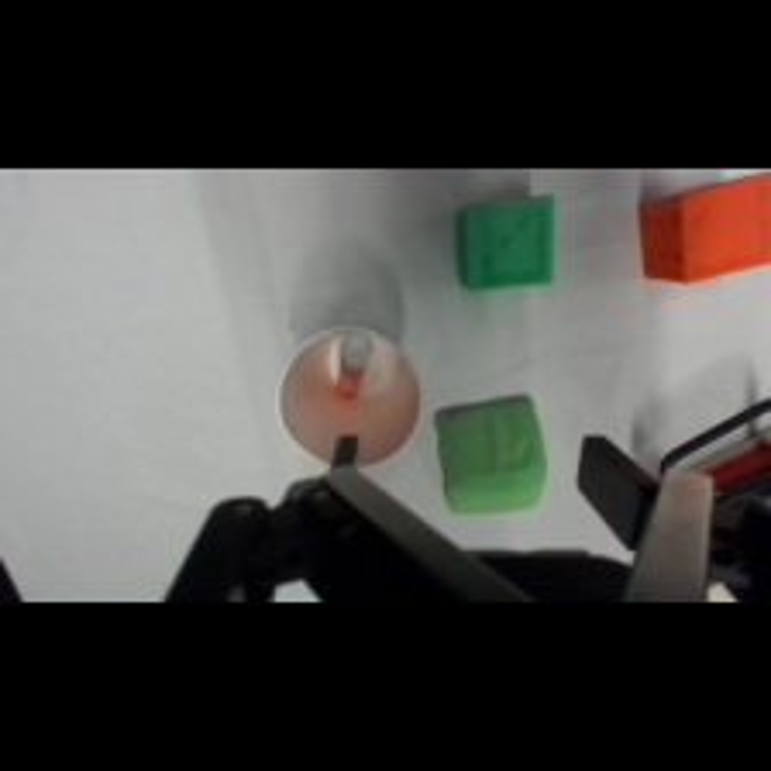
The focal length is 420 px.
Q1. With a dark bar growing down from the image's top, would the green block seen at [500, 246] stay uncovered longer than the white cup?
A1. No

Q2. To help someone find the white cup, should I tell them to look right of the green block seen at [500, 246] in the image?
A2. No

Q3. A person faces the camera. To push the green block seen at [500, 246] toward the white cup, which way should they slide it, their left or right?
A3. Right

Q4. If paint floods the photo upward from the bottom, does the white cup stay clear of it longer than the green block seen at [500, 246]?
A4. No

